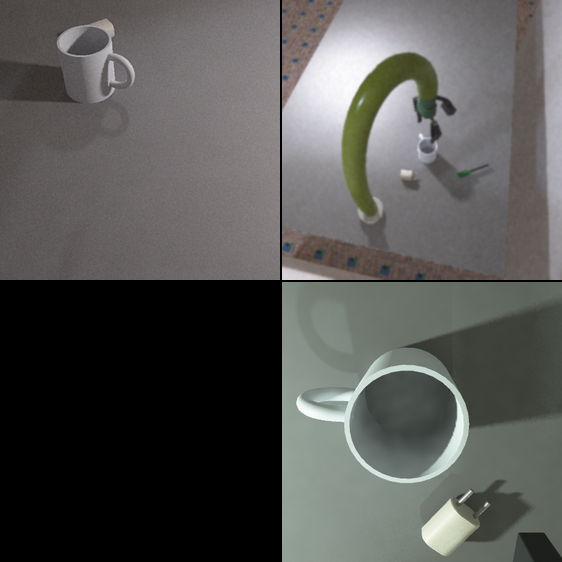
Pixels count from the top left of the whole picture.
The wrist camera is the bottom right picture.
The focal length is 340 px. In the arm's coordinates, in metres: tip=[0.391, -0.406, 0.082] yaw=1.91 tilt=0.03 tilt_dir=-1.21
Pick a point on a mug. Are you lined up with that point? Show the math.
Mug: pixel (398, 416)
Where the gripper would land: (398, 400)
Gap right in the image ≈ 0.001 m
Gap up in the image ≈ -0.013 m
Image right, in the arm's axes = (cos(yaw), sin(yaw)) = (cos(1.91), sin(1.91)) = (-0.333, 0.943)
Image up, in the arm's axes = (-sin(yaw), cos(yaw)) = (-0.943, -0.333)
Move = gap right × image right + gap up × image up = 0.001 × (-0.333, 0.943) + (-0.013) × (-0.943, -0.333) = (0.012, 0.005) m
Goal = tip + move = (0.391, -0.406) + (0.012, 0.005) = (0.403, -0.401) m
Length of the move = √(0.012² + 0.005²) = 0.013 m
Lined up (within 0.02 m)? 0.013 < 0.02, so yes
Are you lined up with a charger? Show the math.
Charger: pixel (452, 525)
Where the gripper would land: (398, 400)
Gap right in the image ≈ 0.046 m
Gap up in the image ≈ -0.100 m
Image right, in the arm's axes = (cos(yaw), sin(yaw)) = (cos(1.91), sin(1.91)) = (-0.333, 0.943)
Image up, in the arm's axes = (-sin(yaw), cos(yaw)) = (-0.943, -0.333)
Move = gap right × image right + gap up × image up = 0.046 × (-0.333, 0.943) + (-0.100) × (-0.943, -0.333) = (0.079, 0.077) m
Goal = tip + move = (0.391, -0.406) + (0.079, 0.077) = (0.470, -0.329) m
Length of the move = √(0.079² + 0.077²) = 0.110 m
Lined up (within 0.02 m)? 0.110 ≥ 0.02, so no
